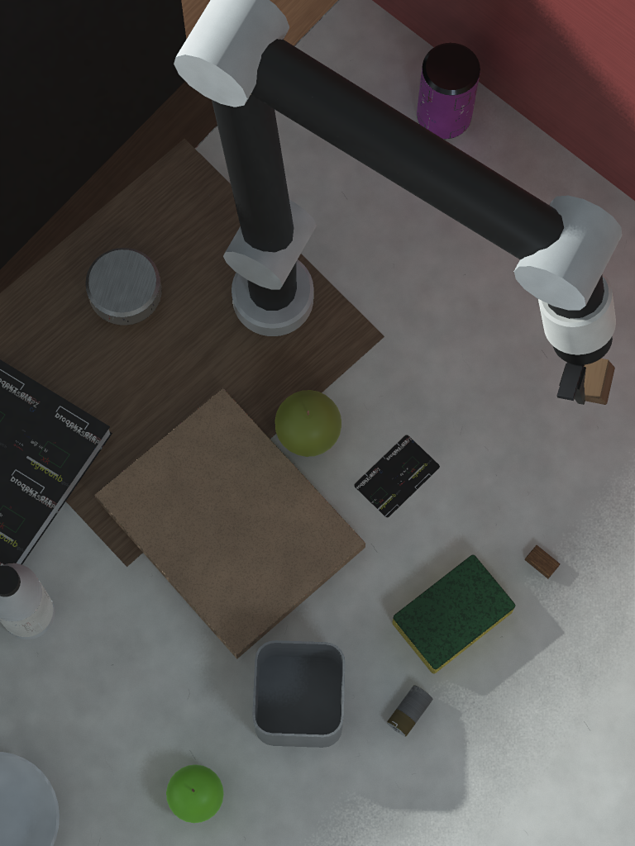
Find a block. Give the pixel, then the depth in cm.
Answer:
[542, 562], 207.5 cm

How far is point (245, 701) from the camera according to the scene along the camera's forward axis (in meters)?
2.044

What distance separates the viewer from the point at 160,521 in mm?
2076

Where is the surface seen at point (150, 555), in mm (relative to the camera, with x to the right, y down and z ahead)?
(-183, 146, 2065)

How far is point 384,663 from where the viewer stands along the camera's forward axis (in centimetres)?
205.7

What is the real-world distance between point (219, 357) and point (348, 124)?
0.577m

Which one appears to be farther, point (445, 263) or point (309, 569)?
point (445, 263)

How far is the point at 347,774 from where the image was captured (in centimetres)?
202.1

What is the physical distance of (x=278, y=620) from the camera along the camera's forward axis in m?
2.053

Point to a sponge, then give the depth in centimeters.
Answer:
[453,614], 203.8 centimeters

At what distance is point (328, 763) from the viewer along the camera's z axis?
2.024m

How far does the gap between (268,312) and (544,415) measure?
1.098 feet

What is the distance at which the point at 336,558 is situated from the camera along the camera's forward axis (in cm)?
206.5

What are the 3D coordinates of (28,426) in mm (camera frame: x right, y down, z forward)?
(-323, 4, 2104)

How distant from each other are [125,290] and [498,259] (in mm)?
435

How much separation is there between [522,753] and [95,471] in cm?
56.6

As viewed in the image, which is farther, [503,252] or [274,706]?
[503,252]

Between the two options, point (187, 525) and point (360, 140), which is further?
point (187, 525)

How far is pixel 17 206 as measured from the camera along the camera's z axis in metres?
2.824
